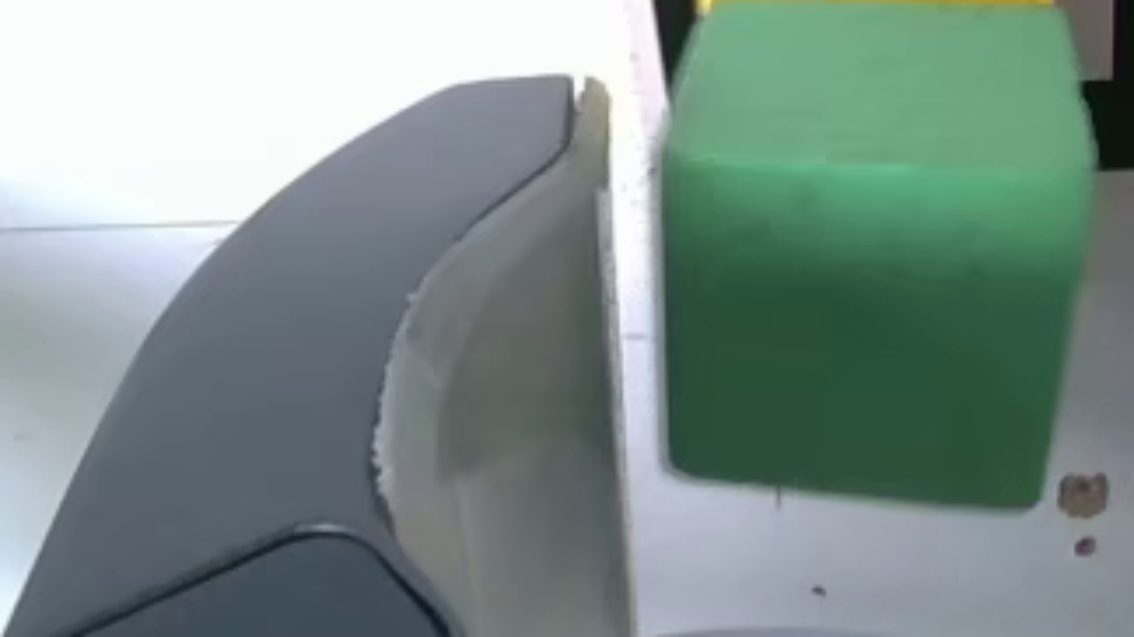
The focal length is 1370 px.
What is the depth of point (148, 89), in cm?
28.4
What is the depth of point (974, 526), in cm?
29.8
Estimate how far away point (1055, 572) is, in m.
0.298
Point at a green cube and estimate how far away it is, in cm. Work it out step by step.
Position in the image: (876, 159)
Edge pixels: (663, 241), (1083, 258)
Size in the image = √((1083 − 663)² + (258 − 241)²) = 420 px
Physical size ≈ 3.7 cm
Depth = focal length × physical size ÷ size in the image = 1370 × 3.7 ÷ 420 = 12.1 cm
